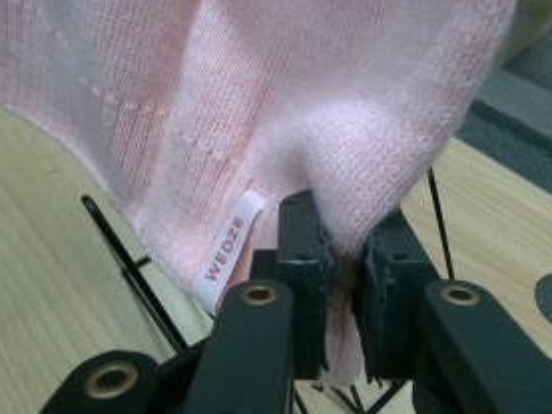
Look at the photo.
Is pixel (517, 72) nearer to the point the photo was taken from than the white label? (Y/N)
N
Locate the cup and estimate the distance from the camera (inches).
I can't tell, because I don't see any cup.
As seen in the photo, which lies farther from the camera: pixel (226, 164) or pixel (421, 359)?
Pixel (226, 164)
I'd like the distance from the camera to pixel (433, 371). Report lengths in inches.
2.7 inches
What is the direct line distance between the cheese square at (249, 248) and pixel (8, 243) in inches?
I can't find the cheese square in this picture.
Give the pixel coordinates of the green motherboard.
I don't see the green motherboard anywhere in the frame.
